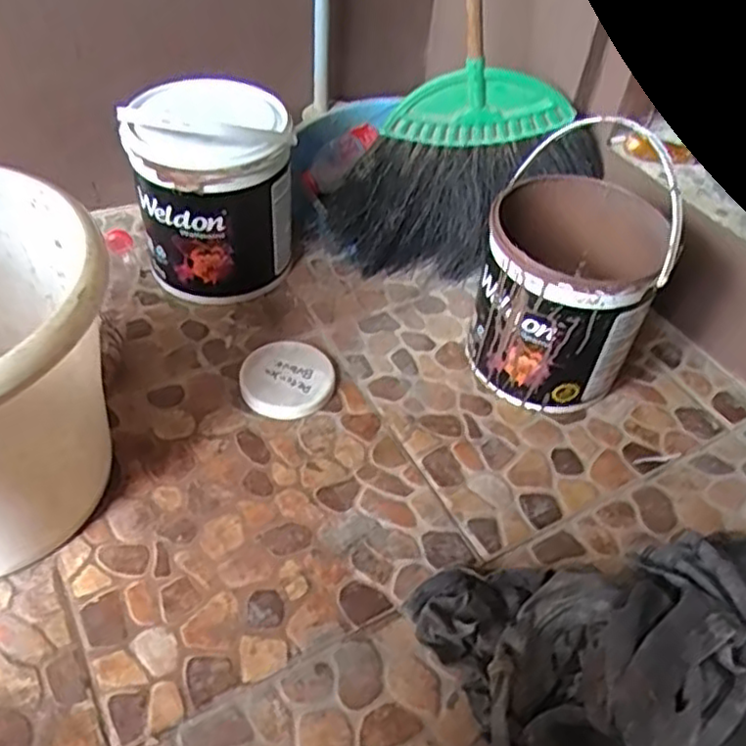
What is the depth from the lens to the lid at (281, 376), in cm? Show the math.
Opposite edges: (238, 380), (336, 380)
Actual span parallel to the image plane ≈ 10.5 cm
Span in the image = 336 - 238 = 98 px
Focal length ≈ 690 px
Distance = focal length * actual span / span in the image = 690 * 10.5 / 98 = 73.9 cm
